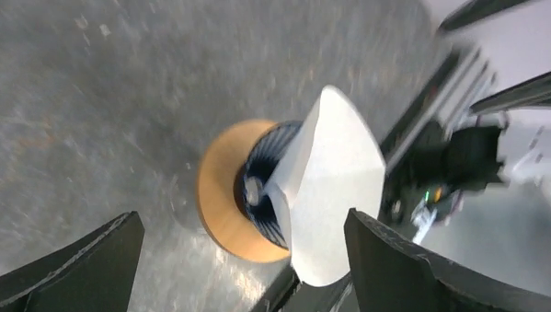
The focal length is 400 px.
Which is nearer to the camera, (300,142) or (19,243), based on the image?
(300,142)

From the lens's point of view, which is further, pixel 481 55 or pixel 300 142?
pixel 481 55

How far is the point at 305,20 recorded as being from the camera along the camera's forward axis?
0.582 meters

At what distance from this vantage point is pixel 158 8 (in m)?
0.465

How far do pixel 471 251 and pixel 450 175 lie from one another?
0.221m

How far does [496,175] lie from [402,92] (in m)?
0.212

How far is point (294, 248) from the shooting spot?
238mm

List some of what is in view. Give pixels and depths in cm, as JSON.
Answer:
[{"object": "filter", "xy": [334, 181], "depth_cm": 25.1}]

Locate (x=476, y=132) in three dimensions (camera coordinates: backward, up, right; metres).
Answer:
(-0.535, 0.030, 0.261)

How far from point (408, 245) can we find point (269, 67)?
0.453m

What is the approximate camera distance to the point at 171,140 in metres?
0.452

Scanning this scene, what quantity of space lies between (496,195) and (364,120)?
13.15 inches

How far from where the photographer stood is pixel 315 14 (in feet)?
1.947

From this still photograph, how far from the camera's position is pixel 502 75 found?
0.806 metres

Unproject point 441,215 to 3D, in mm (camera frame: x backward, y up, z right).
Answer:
(-666, -98, 270)

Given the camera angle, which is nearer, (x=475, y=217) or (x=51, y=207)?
(x=51, y=207)

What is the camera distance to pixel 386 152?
2.066 ft

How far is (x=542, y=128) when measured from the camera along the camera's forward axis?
0.491 metres
